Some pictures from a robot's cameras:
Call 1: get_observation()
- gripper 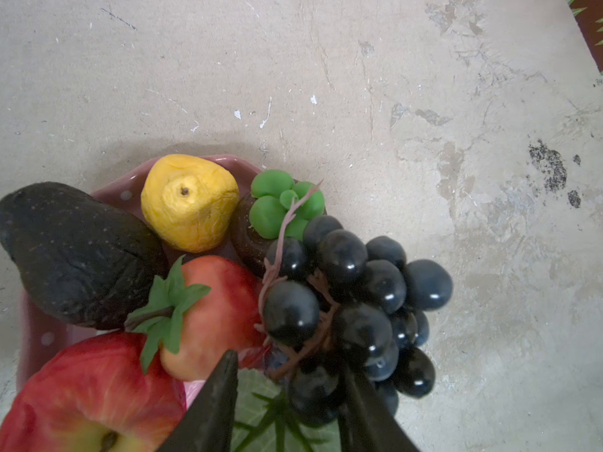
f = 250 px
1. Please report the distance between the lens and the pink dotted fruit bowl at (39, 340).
132 mm
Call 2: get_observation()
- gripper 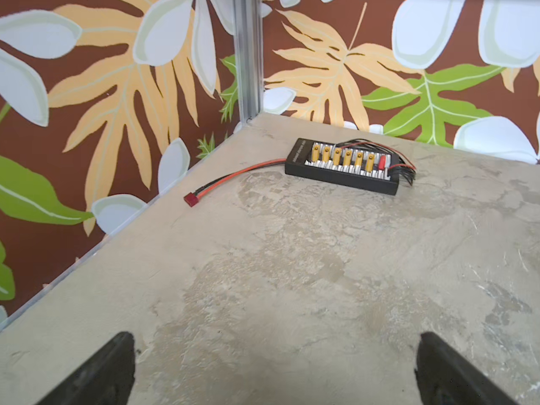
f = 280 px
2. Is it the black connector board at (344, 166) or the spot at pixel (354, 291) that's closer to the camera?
the spot at pixel (354, 291)
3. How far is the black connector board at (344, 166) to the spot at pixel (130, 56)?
276 mm
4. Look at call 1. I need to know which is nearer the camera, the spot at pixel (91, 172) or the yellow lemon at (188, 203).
the yellow lemon at (188, 203)
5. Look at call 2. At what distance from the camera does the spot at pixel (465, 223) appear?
299 mm
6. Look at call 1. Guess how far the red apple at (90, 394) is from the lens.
93 mm
